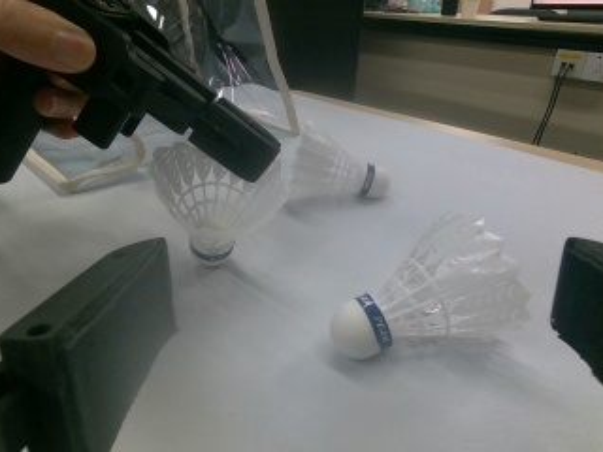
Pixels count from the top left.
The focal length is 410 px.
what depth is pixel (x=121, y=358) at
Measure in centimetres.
~6.8 centimetres
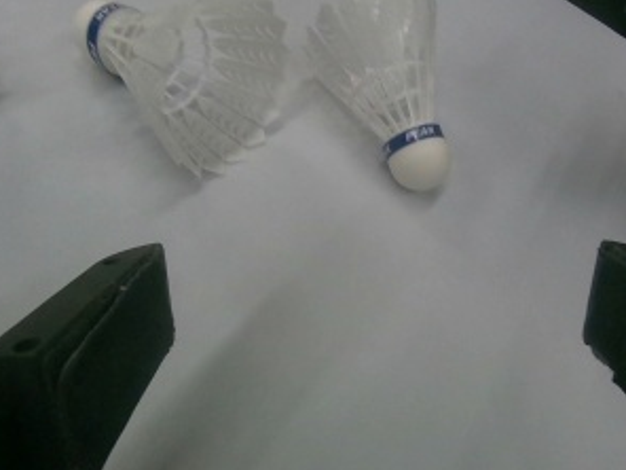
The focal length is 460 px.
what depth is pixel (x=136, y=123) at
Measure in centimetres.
~18.1 centimetres
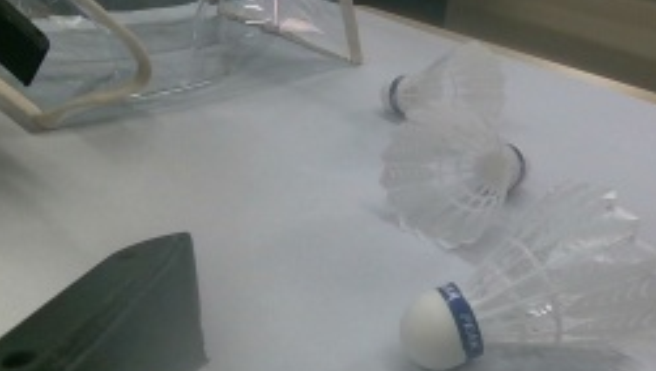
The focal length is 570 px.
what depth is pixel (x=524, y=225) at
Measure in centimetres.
~19.0 centimetres
